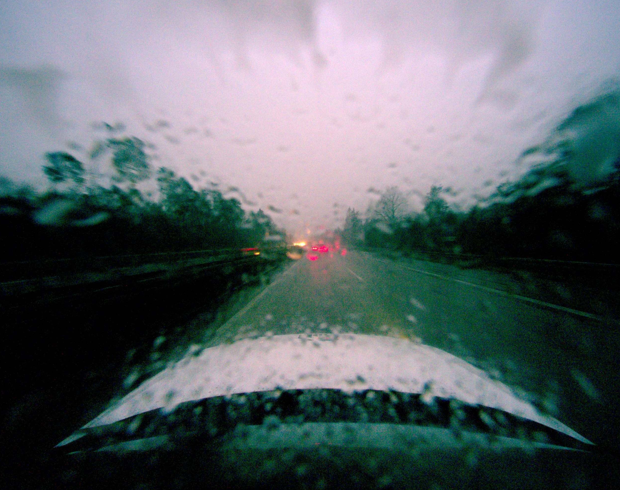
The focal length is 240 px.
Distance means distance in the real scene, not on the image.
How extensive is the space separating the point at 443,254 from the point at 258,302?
16.7m

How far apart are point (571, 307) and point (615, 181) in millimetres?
31455

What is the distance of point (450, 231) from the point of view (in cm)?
1816

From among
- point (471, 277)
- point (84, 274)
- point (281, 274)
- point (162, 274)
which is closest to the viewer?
point (84, 274)

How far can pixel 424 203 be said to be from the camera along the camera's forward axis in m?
18.7

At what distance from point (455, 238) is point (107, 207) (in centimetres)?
4563

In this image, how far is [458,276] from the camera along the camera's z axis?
1787 cm

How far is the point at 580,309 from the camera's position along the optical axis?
5.16 meters

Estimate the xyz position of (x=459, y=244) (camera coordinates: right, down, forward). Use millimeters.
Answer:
(11313, -27, 17941)

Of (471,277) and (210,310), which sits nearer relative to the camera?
(210,310)

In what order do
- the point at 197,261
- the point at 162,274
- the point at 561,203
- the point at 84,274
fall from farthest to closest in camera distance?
the point at 561,203
the point at 197,261
the point at 162,274
the point at 84,274

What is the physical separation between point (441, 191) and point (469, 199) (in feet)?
6.48

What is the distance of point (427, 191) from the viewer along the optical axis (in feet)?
60.8

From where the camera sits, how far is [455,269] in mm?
17951

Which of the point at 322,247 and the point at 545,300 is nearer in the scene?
the point at 545,300

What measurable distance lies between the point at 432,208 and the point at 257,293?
16.3 m

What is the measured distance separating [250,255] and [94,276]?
33.0ft

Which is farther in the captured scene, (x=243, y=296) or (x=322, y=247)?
(x=322, y=247)

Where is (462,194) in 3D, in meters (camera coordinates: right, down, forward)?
(11.34, -3.70, 17.57)

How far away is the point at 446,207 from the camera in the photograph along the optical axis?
59.7ft

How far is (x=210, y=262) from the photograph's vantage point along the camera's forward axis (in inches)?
367

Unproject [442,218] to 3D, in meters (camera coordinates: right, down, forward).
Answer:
(10.23, -2.04, 18.36)

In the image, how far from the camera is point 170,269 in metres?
6.71
